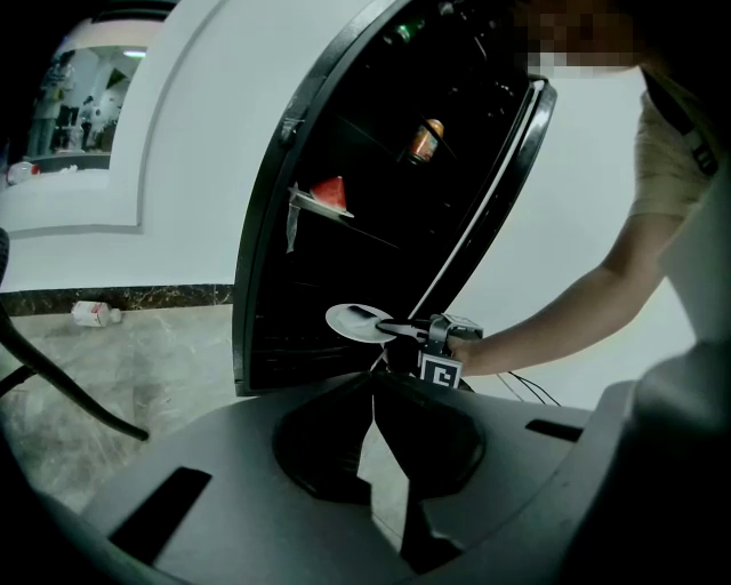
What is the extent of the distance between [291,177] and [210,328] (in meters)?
0.546

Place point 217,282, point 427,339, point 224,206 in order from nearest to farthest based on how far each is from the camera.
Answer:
point 427,339
point 224,206
point 217,282

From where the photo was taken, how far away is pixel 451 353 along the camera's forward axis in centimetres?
23.6

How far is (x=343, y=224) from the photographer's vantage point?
0.256 metres

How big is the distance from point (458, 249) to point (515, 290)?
1.341 feet

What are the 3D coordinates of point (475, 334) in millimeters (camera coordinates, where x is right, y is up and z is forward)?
(181, -74, 267)

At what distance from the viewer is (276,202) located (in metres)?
0.157

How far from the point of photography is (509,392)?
0.525 metres

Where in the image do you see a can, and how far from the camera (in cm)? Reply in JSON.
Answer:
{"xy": [424, 139], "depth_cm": 31.5}

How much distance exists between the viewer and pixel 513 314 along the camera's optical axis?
546 millimetres

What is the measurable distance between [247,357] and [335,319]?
0.587ft

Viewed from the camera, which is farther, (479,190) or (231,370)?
(231,370)

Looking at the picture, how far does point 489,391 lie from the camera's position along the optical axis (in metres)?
0.585

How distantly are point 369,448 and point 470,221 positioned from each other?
24.40 inches

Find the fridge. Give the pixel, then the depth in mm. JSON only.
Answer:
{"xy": [377, 171], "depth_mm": 406}

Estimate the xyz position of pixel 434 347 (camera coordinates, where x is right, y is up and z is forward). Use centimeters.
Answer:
(9.2, -8.2, 23.5)

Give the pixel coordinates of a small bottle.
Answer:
(88,312)

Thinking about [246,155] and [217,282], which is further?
[217,282]

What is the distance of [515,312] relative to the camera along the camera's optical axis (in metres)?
0.540

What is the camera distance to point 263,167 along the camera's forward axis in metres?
0.131
